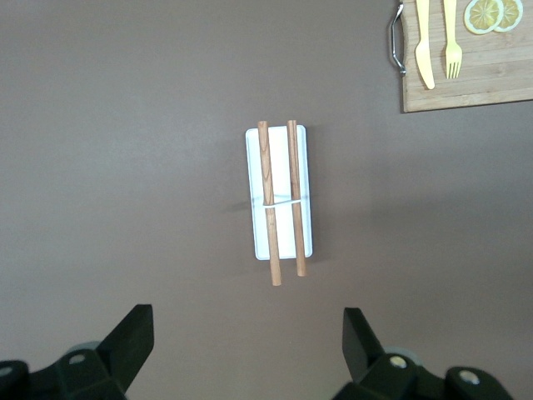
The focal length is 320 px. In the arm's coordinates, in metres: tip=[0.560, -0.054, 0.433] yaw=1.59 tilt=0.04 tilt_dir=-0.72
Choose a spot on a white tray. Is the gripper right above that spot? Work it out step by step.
White tray: pixel (276, 132)
Where the gripper would land: (267, 222)
Gap right in the image ≈ 0.015 m
Gap up in the image ≈ 0.138 m
Image right, in the arm's axes = (cos(yaw), sin(yaw)) = (cos(1.59), sin(1.59)) = (-0.019, 1.000)
Image up, in the arm's axes = (-sin(yaw), cos(yaw)) = (-1.000, -0.019)
Move = gap right * image right + gap up * image up = 0.015 * (-0.019, 1.000) + 0.138 * (-1.000, -0.019) = (-0.138, 0.012) m
Goal = tip + move = (0.560, -0.054) + (-0.138, 0.012) = (0.422, -0.042) m
Length of the move = sqrt((-0.138)^2 + 0.012^2) = 0.139 m
Lined up (within 0.02 m)? 0.139 >= 0.02, so no
